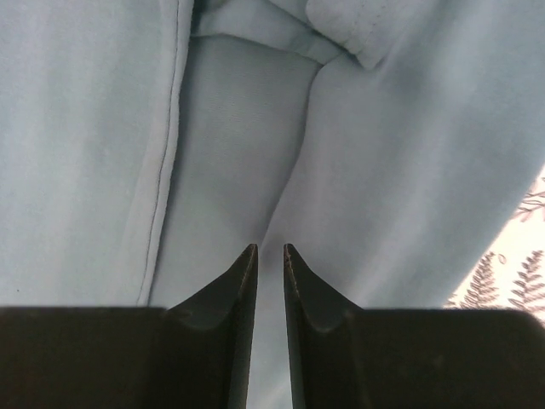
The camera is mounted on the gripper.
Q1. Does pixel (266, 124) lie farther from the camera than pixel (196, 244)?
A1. no

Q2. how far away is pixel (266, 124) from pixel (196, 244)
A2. 7.4 centimetres

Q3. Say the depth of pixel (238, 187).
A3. 16.4 centimetres

